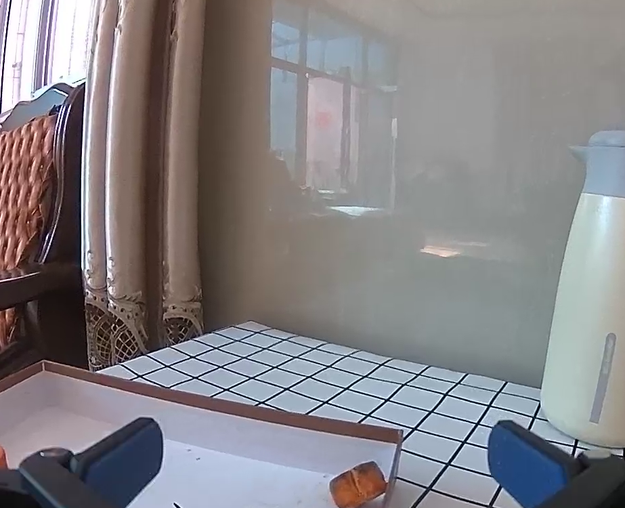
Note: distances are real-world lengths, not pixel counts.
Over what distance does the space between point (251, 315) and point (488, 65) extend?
1.592 feet

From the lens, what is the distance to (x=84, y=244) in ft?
2.404

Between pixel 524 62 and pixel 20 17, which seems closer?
pixel 524 62

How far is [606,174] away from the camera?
1.218 feet

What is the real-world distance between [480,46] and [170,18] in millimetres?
448

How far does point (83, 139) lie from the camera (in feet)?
2.454

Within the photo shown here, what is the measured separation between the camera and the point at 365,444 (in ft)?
1.086

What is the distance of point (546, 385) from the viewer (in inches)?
16.91

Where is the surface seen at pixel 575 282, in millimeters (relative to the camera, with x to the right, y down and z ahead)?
(226, 20, 394)

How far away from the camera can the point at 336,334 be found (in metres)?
0.675

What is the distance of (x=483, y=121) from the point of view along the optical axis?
54.1cm

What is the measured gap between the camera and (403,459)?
1.216 feet

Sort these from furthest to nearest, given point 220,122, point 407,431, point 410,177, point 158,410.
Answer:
point 220,122 → point 410,177 → point 407,431 → point 158,410

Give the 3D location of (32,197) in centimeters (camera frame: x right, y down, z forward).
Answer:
(-51.2, -11.4, 82.3)

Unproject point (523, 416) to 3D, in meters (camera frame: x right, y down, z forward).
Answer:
(0.203, 0.153, 0.437)

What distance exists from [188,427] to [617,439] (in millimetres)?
363

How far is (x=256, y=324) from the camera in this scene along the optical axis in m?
0.713

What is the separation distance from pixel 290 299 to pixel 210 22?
1.552 ft

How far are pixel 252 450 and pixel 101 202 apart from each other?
0.496 m

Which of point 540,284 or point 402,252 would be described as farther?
point 402,252

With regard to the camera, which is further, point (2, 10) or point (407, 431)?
point (2, 10)

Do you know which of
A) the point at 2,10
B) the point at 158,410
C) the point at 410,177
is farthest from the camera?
the point at 2,10

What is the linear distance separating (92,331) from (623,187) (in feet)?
2.419
